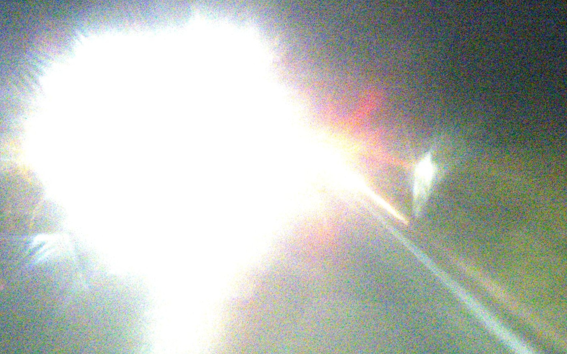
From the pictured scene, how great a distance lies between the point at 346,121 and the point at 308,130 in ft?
2.56

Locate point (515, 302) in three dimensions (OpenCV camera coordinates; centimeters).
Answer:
(204, 110, 1239)

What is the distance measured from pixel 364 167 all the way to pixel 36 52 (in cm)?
2700

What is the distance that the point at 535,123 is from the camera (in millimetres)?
39118

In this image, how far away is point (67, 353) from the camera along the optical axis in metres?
9.96

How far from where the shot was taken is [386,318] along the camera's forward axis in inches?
464

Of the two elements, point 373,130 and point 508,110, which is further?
point 508,110

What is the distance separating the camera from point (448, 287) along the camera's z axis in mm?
14599

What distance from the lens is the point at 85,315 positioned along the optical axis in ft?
39.0

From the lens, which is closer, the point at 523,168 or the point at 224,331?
the point at 224,331

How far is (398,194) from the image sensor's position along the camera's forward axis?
93.3 ft

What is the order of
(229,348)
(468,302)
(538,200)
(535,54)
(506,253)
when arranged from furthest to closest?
(535,54) → (538,200) → (506,253) → (468,302) → (229,348)

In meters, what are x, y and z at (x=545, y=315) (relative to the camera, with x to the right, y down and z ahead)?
(2.11, 1.11, 11.37)

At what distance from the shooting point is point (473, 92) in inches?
2076

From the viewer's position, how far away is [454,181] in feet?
85.6

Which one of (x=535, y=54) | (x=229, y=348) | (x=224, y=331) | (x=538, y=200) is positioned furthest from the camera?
(x=535, y=54)

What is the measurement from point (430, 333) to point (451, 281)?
3.69m

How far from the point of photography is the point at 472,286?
14591mm

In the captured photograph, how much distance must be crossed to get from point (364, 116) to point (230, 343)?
715 inches

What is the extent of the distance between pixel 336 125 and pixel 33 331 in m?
17.9

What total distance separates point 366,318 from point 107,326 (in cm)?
213

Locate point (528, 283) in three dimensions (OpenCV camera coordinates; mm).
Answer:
(2170, 938, 12504)

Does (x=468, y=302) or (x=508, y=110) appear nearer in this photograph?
(x=468, y=302)
